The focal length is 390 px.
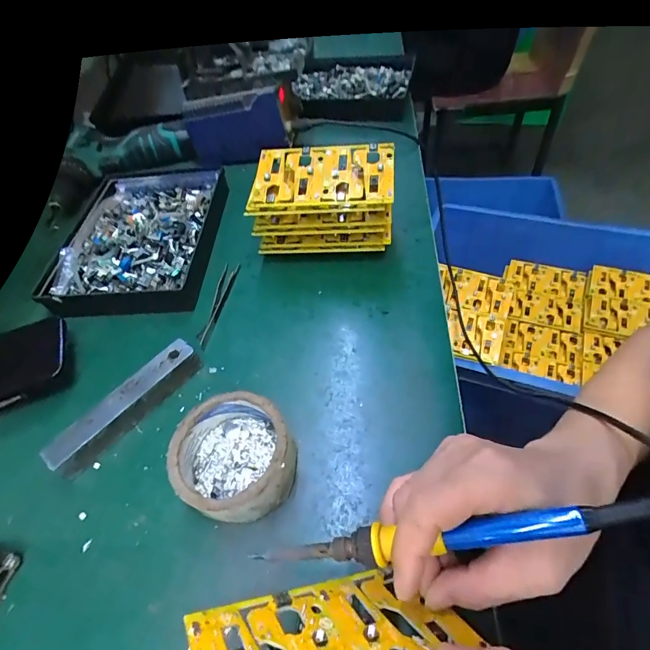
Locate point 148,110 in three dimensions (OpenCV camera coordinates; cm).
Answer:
(-26.1, -31.7, 57.8)

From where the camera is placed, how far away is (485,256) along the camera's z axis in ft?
2.832

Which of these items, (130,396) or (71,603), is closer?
(71,603)

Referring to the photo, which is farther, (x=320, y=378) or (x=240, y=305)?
(x=240, y=305)

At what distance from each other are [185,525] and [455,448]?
0.672 ft

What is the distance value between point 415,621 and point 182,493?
160 millimetres

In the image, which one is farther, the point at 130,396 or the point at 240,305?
the point at 240,305

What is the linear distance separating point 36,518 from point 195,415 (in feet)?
0.487

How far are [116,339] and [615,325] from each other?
78.1 cm

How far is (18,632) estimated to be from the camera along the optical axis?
257 mm

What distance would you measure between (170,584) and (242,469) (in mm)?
85

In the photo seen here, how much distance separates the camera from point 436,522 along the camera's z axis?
0.195 m

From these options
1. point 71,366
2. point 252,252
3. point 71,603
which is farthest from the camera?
point 252,252

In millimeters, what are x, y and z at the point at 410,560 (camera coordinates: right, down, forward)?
(42, 116, 193)

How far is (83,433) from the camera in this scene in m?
0.313

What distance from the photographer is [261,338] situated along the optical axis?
0.392 meters

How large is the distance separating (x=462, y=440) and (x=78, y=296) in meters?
0.401

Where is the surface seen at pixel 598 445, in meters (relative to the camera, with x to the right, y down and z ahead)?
(0.186, 0.082, 0.266)

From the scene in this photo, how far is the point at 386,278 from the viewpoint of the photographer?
17.18 inches

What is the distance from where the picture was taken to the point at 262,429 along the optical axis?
0.323 metres

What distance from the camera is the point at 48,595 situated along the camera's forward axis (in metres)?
0.269

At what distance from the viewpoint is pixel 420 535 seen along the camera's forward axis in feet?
0.633

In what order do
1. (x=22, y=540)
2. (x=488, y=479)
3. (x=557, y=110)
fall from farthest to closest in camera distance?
(x=557, y=110) → (x=22, y=540) → (x=488, y=479)
